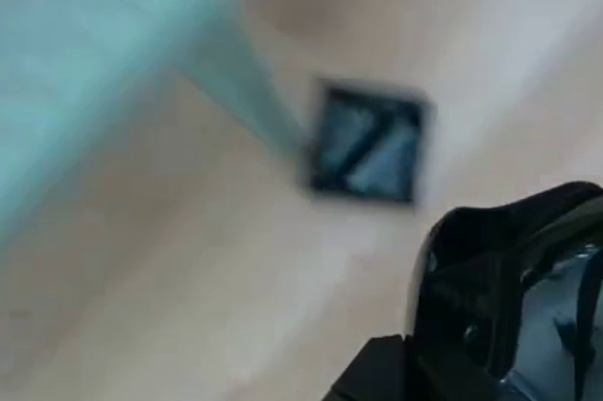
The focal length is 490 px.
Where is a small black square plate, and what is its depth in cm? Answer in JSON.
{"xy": [368, 145], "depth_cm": 26.0}
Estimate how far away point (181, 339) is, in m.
0.265
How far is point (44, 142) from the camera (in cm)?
27.3
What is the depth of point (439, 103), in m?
0.267
